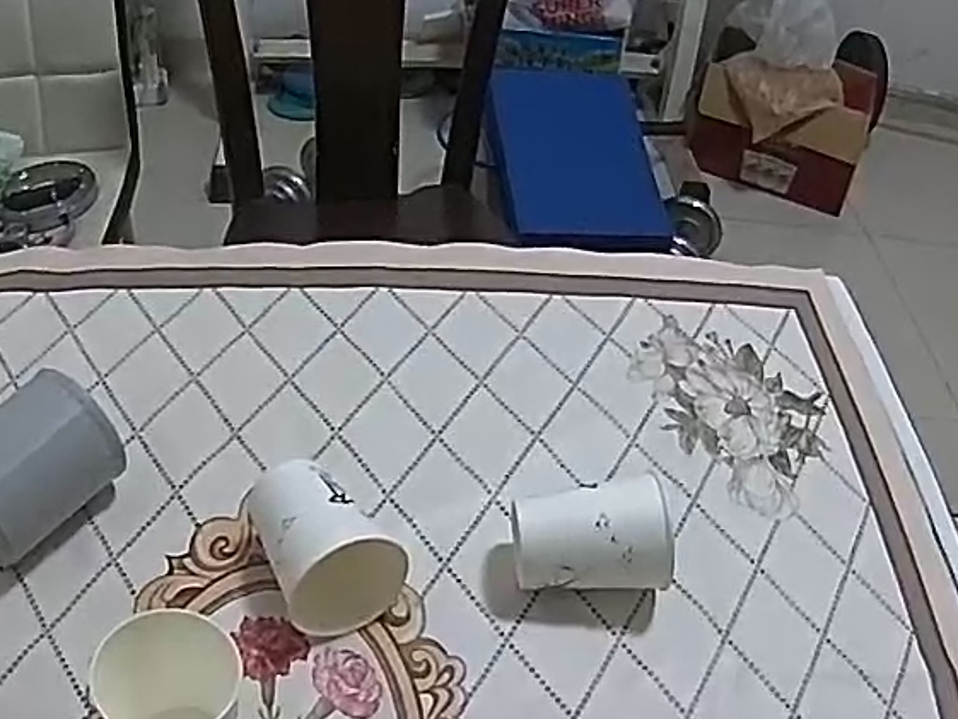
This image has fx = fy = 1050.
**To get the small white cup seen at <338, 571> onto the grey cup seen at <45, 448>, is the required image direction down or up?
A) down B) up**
B

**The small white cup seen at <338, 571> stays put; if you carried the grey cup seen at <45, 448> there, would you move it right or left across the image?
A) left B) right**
B

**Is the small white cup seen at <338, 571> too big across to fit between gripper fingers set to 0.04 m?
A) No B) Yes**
B

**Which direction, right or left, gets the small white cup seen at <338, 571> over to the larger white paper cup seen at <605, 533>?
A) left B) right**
B

